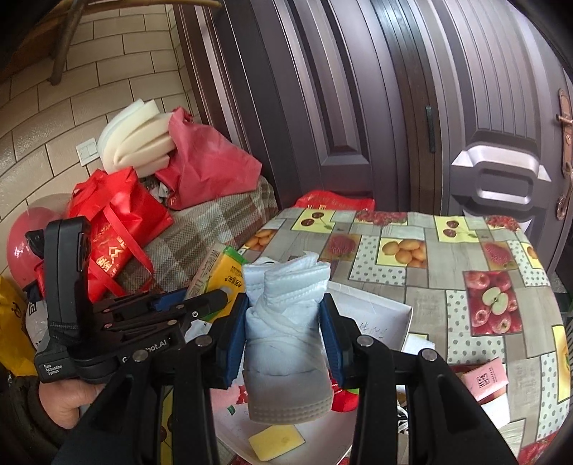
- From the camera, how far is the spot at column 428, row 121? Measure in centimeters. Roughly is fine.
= 47
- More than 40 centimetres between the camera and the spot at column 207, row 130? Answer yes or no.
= Yes
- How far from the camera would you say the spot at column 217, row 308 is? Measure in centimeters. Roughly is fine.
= 18
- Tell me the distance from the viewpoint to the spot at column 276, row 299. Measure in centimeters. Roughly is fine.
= 9
